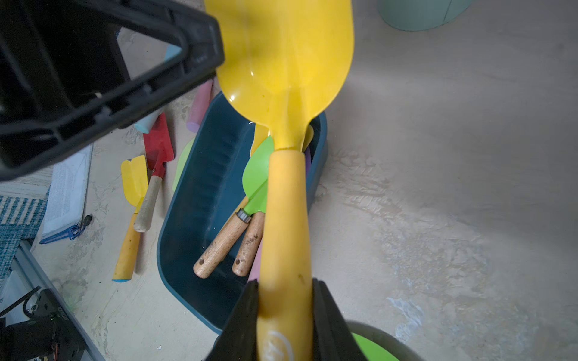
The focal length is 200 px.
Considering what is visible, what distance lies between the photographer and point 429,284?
19.5 centimetres

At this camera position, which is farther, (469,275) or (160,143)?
(160,143)

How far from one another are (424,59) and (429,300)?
243 millimetres

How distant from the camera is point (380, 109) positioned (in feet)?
0.804

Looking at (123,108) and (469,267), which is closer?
(123,108)

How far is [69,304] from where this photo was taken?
16.36 inches

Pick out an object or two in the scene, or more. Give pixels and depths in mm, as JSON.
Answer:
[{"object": "yellow shovel", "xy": [284, 62], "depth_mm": 106}]

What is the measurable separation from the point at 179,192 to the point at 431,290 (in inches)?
11.66

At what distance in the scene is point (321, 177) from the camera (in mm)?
257

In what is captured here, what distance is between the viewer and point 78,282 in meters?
0.418

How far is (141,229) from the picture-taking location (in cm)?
31.3

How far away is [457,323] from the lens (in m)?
0.182

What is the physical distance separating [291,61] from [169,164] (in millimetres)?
351

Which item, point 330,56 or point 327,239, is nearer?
point 330,56

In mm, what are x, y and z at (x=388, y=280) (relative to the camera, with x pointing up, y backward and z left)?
(-98, -209, -107)

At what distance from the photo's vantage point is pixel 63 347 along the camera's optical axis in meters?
0.378

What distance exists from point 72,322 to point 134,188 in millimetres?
286

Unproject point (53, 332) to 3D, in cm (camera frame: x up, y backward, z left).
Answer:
(-27.7, -39.2, 44.7)
